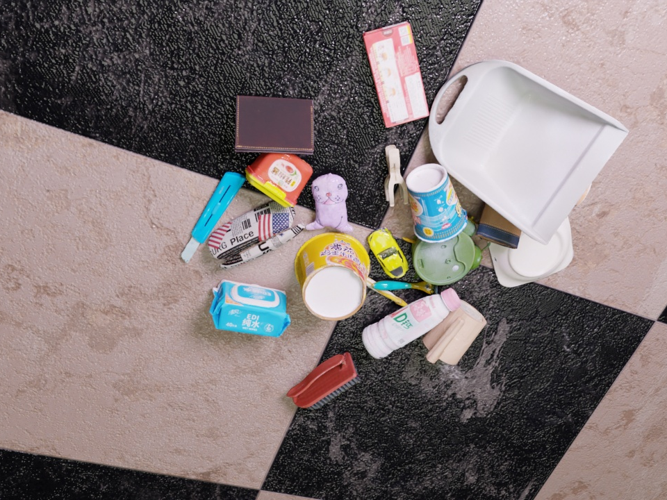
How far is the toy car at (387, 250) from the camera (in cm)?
116.9
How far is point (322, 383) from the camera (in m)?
1.227
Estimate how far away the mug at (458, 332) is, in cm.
122.8
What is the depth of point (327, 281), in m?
1.068
